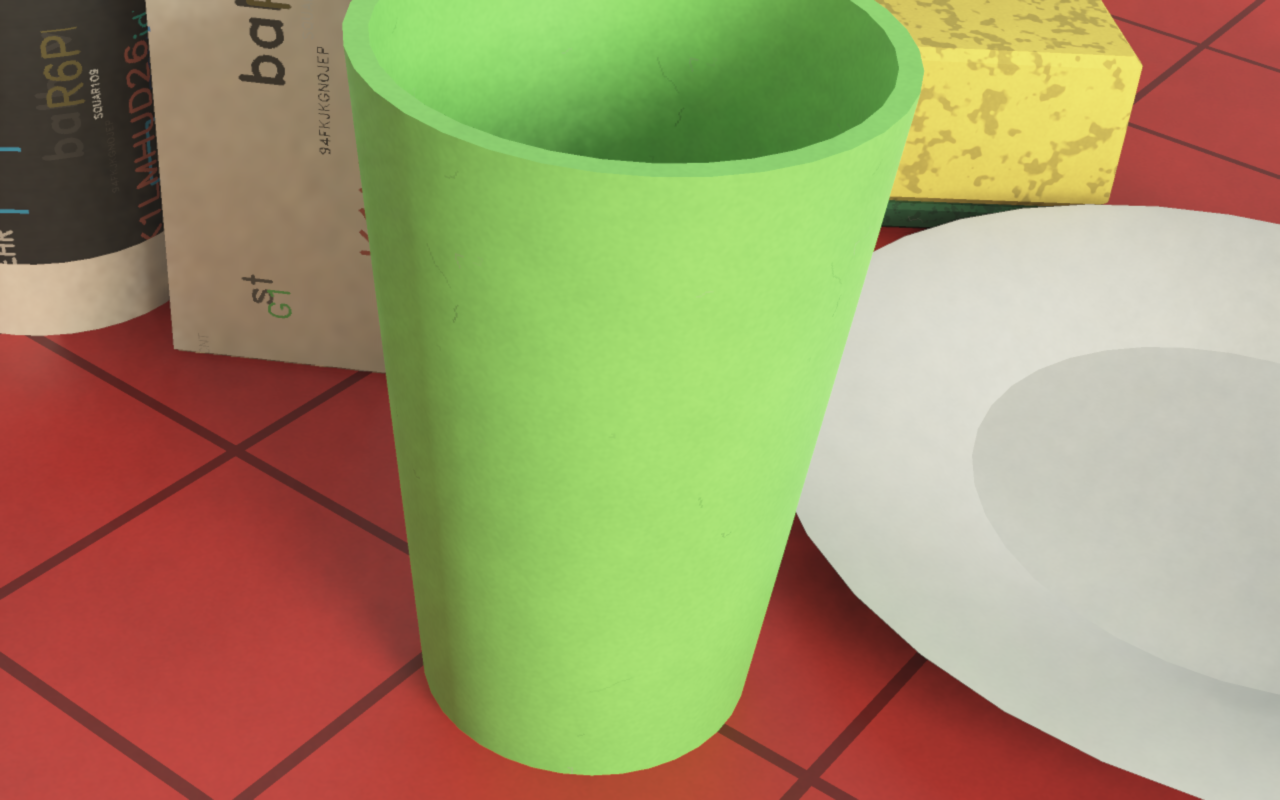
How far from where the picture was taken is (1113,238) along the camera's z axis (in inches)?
14.62

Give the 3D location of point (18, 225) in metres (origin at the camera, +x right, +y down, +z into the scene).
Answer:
(-0.108, -0.030, 0.324)

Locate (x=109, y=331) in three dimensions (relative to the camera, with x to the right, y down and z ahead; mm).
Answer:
(-97, -12, 340)

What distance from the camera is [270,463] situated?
1.024ft

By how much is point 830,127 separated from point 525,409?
0.06 meters

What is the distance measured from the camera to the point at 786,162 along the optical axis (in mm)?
199

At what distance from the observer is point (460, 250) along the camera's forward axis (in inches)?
8.17

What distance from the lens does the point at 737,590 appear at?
0.25 metres

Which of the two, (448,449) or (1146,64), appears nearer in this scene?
(448,449)

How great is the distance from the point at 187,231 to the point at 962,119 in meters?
0.16

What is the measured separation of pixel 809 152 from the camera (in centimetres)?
20.1

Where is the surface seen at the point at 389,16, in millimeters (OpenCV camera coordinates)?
(-31, -47, 229)

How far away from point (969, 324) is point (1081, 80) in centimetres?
6.4

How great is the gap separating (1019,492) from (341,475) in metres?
0.11

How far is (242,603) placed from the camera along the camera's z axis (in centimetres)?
28.4

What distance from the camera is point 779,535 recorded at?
249 millimetres

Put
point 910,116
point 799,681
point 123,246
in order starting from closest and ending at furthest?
point 910,116, point 799,681, point 123,246

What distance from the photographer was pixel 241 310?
0.33 metres

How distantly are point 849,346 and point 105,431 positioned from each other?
0.13m

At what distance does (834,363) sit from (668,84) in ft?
0.16

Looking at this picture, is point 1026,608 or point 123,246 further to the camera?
point 123,246

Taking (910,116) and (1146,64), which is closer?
(910,116)

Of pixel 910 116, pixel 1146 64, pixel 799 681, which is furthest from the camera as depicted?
pixel 1146 64
